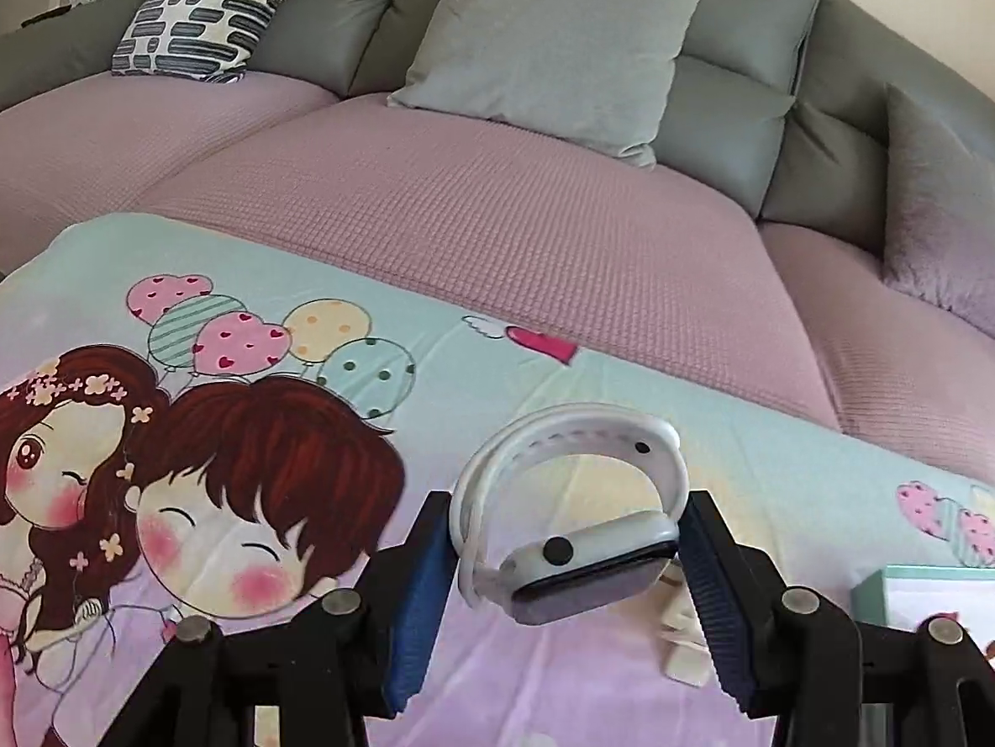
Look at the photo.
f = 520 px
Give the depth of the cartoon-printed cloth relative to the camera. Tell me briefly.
Seen from the camera, the cartoon-printed cloth lies at a depth of 21.3 cm.
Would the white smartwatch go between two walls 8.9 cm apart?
Yes.
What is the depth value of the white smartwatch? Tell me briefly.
Measured from the camera, the white smartwatch is 9.5 cm away.
